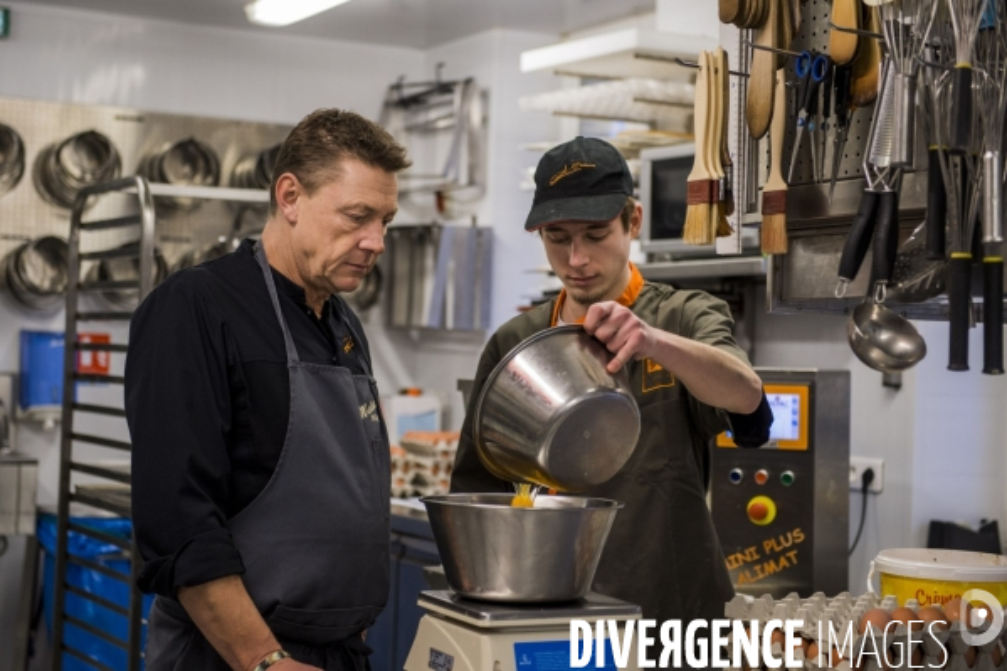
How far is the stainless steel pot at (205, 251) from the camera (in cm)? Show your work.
Edges: (173, 266), (239, 241)
Real span parallel to the image plane ≈ 34.6 cm
Span in the image = √((239 − 173)² + (266 − 241)²) = 71 px
Focal length ≈ 1310 px
Depth = focal length × real span ÷ span in the image = 1310 × 34.6 ÷ 71 = 638.4 cm
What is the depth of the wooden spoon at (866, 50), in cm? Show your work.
Edges: (870, 7), (861, 106)
Real span parallel to the image plane ≈ 16.6 cm
Span in the image = √((870 − 861)² + (106 − 7)²) = 99 px
Depth = focal length × real span ÷ span in the image = 1310 × 16.6 ÷ 99 = 219.7 cm
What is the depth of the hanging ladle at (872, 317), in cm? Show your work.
Edges: (865, 192), (899, 371)
Real span parallel to the image plane ≈ 28.9 cm
Span in the image = √((899 − 865)² + (371 − 192)²) = 182 px
Depth = focal length × real span ÷ span in the image = 1310 × 28.9 ÷ 182 = 208.0 cm
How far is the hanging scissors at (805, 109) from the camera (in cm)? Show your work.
Edges: (800, 55), (791, 181)
Real span parallel to the image plane ≈ 22.3 cm
Span in the image = √((800 − 791)² + (181 − 55)²) = 126 px
Depth = focal length × real span ÷ span in the image = 1310 × 22.3 ÷ 126 = 231.8 cm
